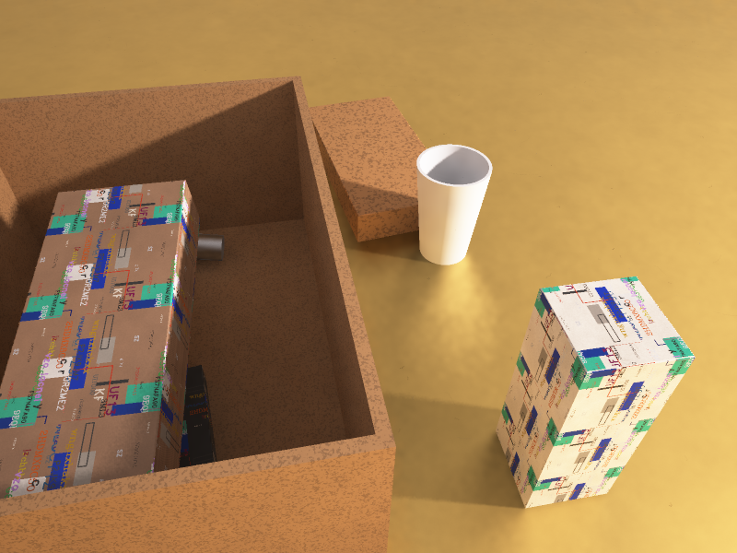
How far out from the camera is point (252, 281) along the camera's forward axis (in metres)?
0.60

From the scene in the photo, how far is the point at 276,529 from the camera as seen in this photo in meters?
0.32

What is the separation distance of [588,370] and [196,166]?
17.24 inches

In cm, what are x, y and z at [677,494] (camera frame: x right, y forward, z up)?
(23.4, 44.2, -16.5)

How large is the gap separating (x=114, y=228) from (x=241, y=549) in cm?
24.9

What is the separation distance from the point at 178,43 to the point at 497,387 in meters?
0.84

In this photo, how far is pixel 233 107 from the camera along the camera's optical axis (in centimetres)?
56.1

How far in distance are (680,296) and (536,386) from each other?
29.7cm

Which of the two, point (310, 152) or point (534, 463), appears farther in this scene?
point (310, 152)

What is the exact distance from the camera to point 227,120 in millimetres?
568

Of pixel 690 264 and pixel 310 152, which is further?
pixel 690 264

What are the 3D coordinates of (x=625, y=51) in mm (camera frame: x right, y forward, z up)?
(448, 1020, 393)

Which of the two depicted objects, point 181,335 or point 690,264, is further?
point 690,264

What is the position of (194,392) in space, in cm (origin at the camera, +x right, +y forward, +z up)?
(-14.0, 47.0, -9.3)

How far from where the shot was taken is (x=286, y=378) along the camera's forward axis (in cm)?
51.1

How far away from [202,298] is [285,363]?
120 millimetres

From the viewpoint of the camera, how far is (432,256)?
618 mm

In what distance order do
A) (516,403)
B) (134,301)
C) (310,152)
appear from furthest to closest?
1. (310,152)
2. (516,403)
3. (134,301)

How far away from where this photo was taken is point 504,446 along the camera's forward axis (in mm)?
462

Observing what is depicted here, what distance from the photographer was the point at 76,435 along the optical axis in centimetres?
33.8

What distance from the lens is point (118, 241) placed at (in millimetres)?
428

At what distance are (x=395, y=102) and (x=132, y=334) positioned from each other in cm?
61.1

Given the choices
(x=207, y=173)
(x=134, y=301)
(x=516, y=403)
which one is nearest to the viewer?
(x=134, y=301)
